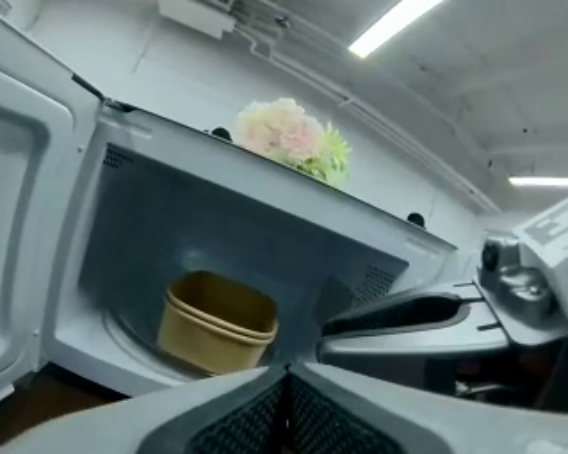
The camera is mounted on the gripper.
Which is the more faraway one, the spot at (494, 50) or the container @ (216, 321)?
The spot at (494, 50).

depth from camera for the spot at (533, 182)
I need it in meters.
~3.25 m.

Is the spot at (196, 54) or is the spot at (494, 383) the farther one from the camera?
The spot at (196, 54).

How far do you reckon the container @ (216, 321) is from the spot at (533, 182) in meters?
~5.04 m.

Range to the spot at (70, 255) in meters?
~0.19 m.

